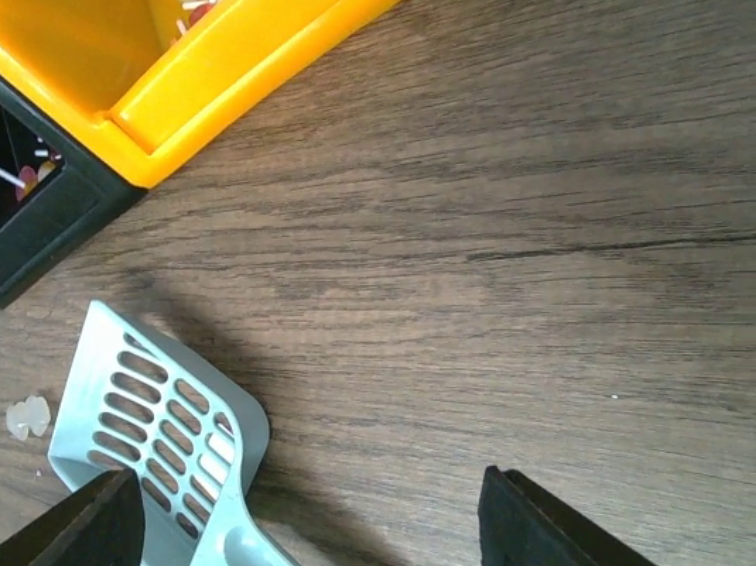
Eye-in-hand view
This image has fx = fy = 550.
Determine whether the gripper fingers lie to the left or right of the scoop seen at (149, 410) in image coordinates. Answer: right
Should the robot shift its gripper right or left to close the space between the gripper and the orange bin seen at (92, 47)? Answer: left
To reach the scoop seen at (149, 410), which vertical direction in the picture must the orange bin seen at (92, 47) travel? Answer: down
